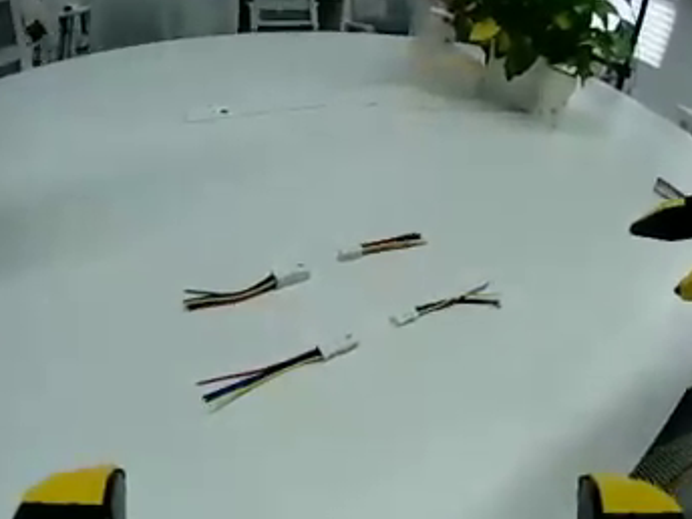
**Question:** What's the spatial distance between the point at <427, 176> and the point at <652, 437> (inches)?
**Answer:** It's about 13.9 inches.

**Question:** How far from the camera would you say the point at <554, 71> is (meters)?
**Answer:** Roughly 0.683 meters.

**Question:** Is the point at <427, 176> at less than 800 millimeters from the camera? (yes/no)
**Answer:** Yes.

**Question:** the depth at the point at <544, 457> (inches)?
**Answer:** I'd estimate 8.5 inches.

